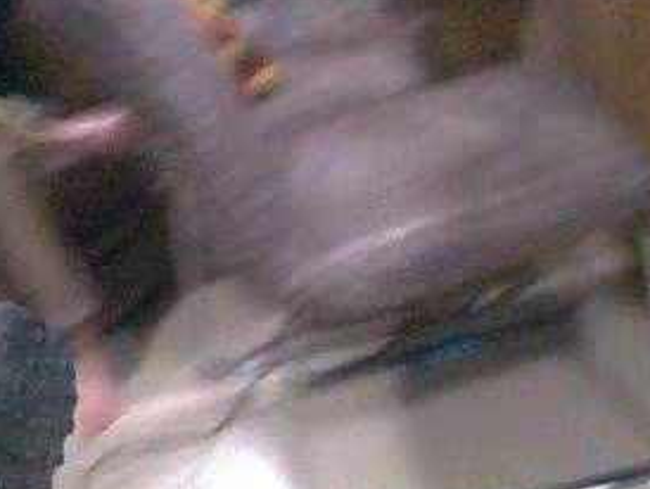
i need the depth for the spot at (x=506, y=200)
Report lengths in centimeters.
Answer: 95.5 cm
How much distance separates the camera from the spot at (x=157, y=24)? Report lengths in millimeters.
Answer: 933 mm
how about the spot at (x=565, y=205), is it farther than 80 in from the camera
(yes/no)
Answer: No
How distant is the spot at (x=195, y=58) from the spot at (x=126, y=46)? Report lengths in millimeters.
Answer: 96 mm
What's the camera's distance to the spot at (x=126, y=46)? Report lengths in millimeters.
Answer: 883 mm
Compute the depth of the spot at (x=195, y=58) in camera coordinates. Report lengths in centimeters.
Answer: 96.3 cm
